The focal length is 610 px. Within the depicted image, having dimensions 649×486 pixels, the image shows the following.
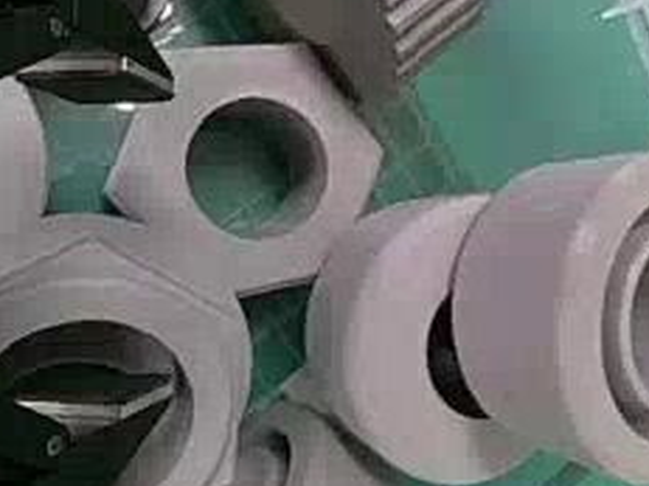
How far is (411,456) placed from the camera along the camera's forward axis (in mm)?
190

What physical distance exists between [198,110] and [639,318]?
0.166 metres

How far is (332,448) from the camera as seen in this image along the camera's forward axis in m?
0.206

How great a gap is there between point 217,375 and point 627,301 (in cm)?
11.4

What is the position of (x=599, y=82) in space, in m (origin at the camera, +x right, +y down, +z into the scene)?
(0.097, -0.057, 0.201)

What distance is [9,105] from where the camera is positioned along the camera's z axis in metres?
0.197

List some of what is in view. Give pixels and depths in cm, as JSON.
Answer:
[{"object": "gray hex nut", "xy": [346, 161], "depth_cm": 23.5}, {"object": "wider gray nut", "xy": [206, 360], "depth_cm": 17.5}]

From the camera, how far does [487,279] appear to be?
171 mm

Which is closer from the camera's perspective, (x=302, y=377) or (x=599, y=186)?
(x=599, y=186)

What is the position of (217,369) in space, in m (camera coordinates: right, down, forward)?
(-0.029, 0.035, 0.176)

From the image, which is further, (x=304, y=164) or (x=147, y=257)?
(x=304, y=164)

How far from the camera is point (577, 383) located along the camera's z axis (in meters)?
0.145

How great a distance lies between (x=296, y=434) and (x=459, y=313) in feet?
0.251

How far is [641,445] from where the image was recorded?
0.502 feet

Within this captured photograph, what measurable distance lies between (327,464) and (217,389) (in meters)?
0.050

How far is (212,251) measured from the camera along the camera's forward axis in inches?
8.42

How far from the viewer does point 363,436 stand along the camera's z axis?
7.57 inches

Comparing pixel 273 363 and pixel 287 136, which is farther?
pixel 273 363
